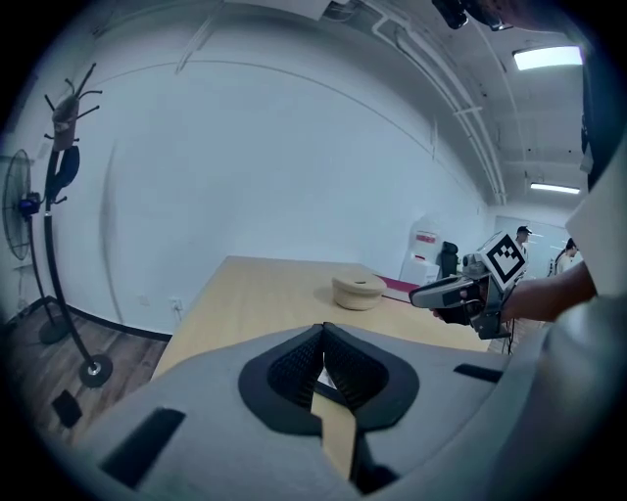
What depth would a depth sensor at the camera report for the spot at pixel <335, 179>, in cm?

100.9 centimeters

Please determine whether the spot at pixel <328, 290> is closer to the camera than the spot at pixel <231, 220>.

yes

What is the depth value of the spot at pixel <382, 184>, in cm?

116.1 centimeters

